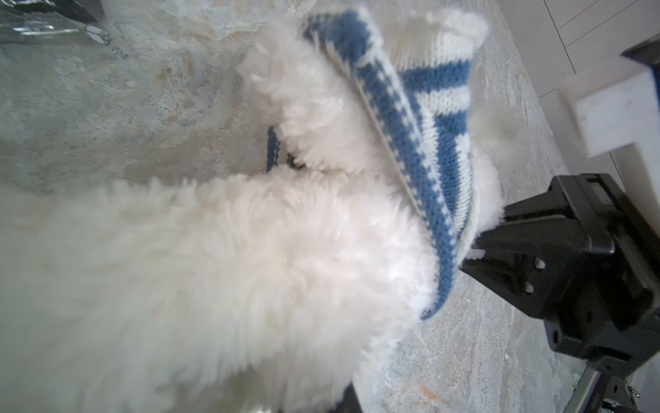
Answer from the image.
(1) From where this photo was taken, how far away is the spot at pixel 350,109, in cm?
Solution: 7.5 centimeters
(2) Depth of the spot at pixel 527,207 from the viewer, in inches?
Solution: 6.0 inches
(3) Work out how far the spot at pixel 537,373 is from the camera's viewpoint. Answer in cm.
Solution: 28.4 centimeters
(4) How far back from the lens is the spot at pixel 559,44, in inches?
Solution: 18.2 inches
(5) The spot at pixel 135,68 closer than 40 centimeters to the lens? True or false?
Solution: True
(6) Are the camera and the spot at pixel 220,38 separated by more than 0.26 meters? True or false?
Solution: False
